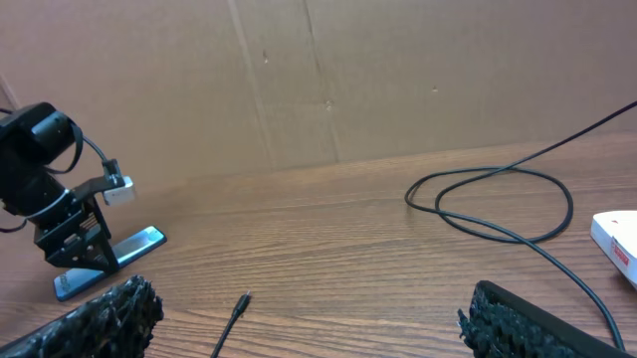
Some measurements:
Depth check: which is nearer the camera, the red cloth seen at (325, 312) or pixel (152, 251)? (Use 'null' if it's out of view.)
null

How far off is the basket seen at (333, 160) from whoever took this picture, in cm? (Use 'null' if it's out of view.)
null

